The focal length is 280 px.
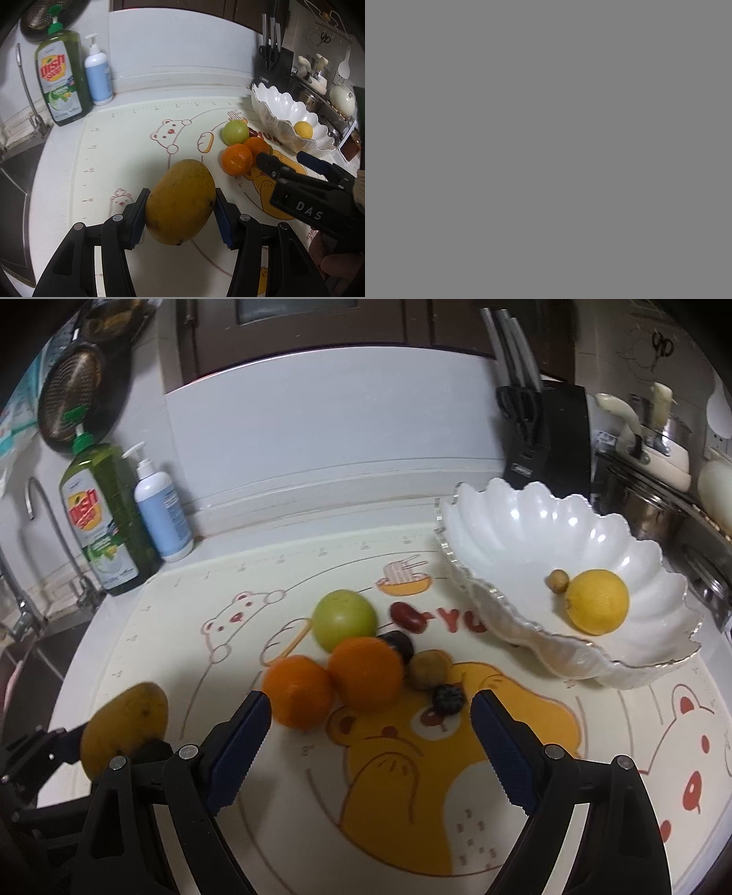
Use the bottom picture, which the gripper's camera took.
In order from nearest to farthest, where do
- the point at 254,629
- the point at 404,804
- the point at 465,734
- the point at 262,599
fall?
the point at 404,804 → the point at 465,734 → the point at 254,629 → the point at 262,599

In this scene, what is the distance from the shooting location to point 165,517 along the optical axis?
296mm

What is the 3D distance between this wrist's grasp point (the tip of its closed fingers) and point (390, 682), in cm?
2.9

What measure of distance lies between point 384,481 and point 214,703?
37.0 centimetres

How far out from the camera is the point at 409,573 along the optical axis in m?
0.277

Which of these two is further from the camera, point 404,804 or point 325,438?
point 325,438

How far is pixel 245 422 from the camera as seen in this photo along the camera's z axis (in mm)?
300

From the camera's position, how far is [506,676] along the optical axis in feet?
0.612

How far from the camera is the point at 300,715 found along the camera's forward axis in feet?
0.485

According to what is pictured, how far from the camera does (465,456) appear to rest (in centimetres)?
39.8

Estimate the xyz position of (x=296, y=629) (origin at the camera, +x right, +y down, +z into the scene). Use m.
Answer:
(-0.063, 0.013, 0.233)

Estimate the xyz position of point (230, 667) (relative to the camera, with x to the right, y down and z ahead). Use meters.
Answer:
(-0.114, 0.043, 0.207)

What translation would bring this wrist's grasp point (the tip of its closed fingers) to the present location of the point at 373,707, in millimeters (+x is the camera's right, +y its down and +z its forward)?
(2, 19, 32)

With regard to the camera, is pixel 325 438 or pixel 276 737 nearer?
pixel 276 737

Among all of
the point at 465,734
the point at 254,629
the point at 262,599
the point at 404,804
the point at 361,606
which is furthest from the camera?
the point at 262,599

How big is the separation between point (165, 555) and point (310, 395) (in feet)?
1.008

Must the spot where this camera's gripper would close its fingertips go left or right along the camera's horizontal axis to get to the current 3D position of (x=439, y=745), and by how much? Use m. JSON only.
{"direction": "right", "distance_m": 0.041}

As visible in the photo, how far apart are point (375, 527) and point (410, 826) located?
0.324 meters

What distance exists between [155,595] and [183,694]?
0.183m

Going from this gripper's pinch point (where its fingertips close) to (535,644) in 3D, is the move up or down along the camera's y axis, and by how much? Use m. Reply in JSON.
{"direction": "up", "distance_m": 0.019}

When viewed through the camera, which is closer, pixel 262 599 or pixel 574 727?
pixel 574 727

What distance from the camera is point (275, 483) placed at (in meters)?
0.373

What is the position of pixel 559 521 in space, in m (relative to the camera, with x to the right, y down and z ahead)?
(0.238, -0.115, 0.282)

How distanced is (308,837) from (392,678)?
0.106m

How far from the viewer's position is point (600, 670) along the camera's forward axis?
4.65 inches

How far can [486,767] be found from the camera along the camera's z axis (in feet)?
0.463

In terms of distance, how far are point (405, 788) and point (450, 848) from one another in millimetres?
46
